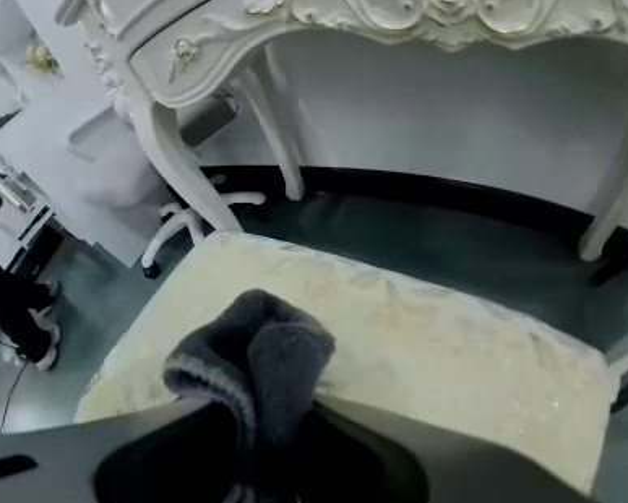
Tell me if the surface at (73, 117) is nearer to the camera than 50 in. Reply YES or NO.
YES

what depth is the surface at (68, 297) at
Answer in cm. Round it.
92 cm

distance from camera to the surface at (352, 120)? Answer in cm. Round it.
67 cm

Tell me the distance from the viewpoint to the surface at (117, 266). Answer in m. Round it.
0.95 m

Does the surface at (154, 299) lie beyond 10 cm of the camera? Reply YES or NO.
YES

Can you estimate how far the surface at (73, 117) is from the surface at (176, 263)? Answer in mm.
677 mm

